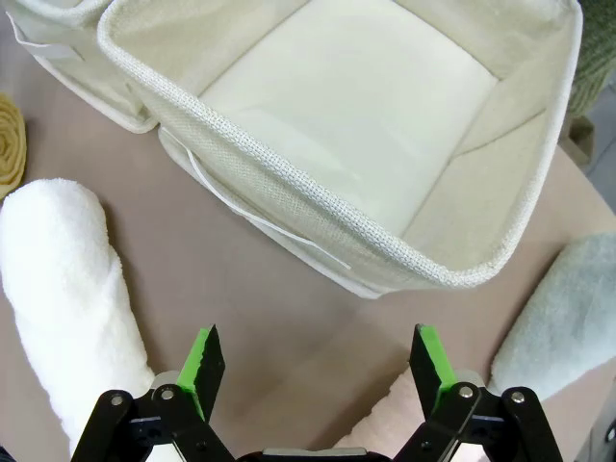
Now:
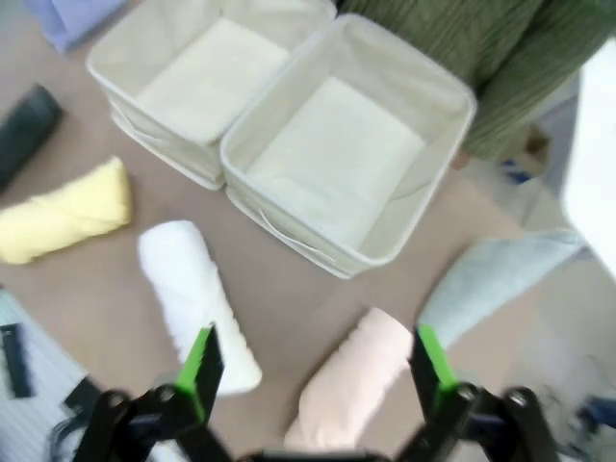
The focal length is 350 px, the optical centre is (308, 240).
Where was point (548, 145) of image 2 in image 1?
[591, 135]
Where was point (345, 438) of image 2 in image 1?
out of view
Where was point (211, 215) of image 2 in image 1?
[134, 175]
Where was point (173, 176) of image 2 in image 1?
[87, 116]
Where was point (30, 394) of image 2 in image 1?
out of view
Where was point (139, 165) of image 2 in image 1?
[46, 103]
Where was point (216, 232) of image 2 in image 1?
[139, 204]
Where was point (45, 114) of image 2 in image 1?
out of view
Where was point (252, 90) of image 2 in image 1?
out of view
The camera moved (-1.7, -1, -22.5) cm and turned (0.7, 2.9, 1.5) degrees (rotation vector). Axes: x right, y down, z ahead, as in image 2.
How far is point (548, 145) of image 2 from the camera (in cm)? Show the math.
Match in image 1: (591, 135)
Lens distortion: too large to triangulate
Estimated depth ~ 148.4 cm
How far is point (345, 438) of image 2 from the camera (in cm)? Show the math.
Match in image 1: out of view, so can't triangulate
Estimated depth ~ 37.4 cm
